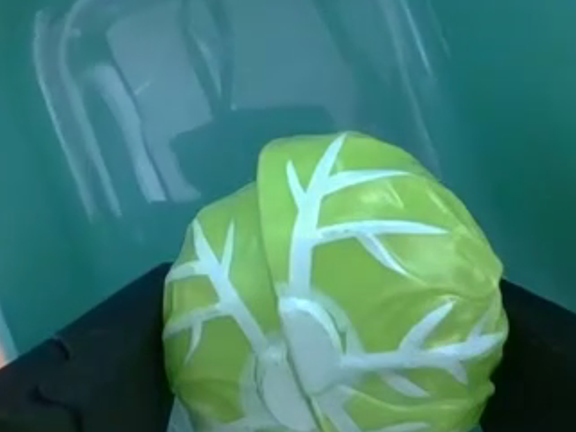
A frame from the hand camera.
Question: What is the remaining forward travel for the fingers to reach the teal tub seen at [124, 18] in mm? Reply in plain English.
Answer: About 33mm along the axis.

Question: Tool frame: the teal tub seen at [124, 18]'s up/down offset from the tool axis in mm? Reply in plain English.
Answer: 48mm up in the tool frame.

Question: can u tell if the teal tub seen at [124, 18] is left or right of gripper
Reply in plain English.
Answer: Easy: left.

